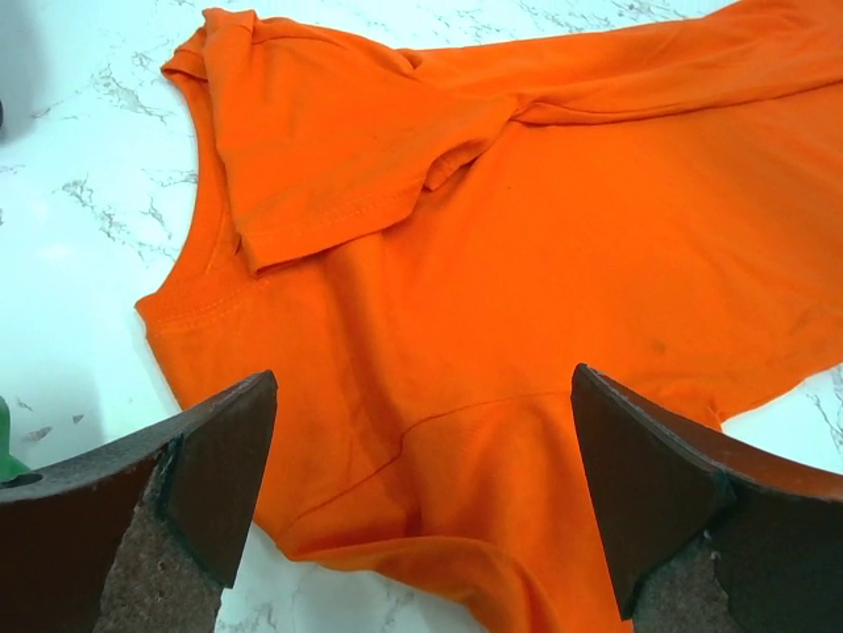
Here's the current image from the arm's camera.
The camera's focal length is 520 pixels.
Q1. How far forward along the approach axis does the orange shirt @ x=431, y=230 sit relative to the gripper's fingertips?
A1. 0.131 metres.

